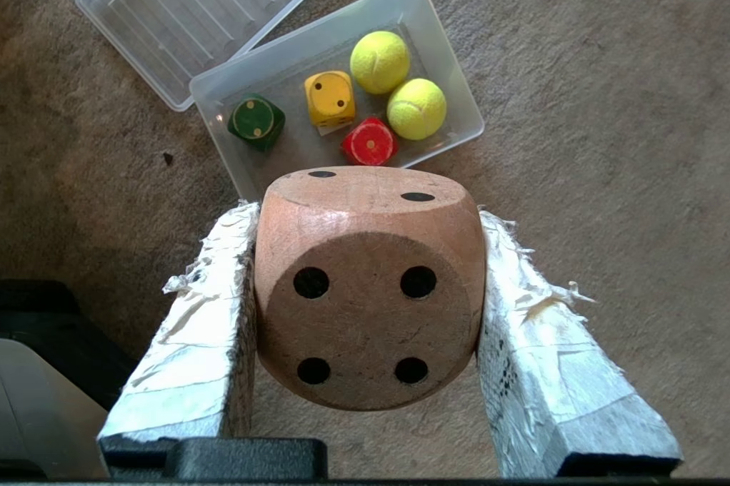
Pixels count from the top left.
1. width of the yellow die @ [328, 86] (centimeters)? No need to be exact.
I'd say 5 cm.
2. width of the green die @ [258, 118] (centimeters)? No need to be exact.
I'd say 6 cm.
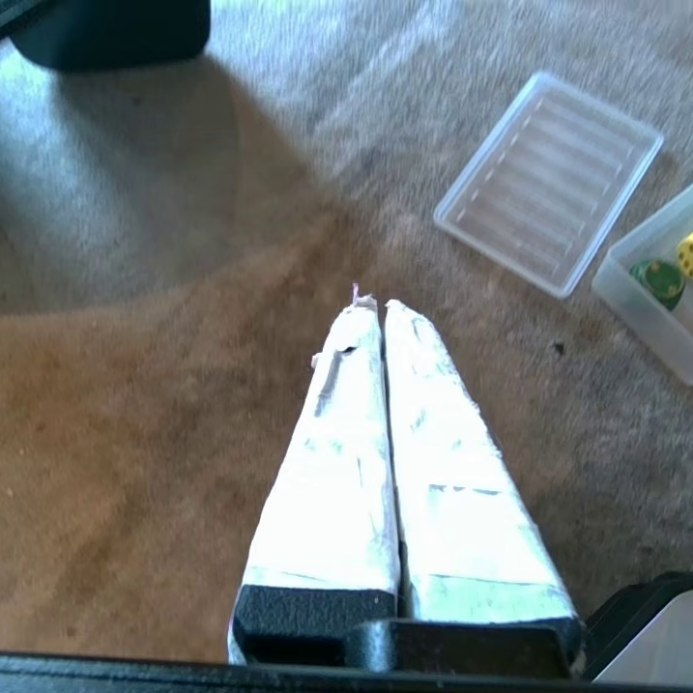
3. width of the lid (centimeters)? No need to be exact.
I'd say 19 cm.
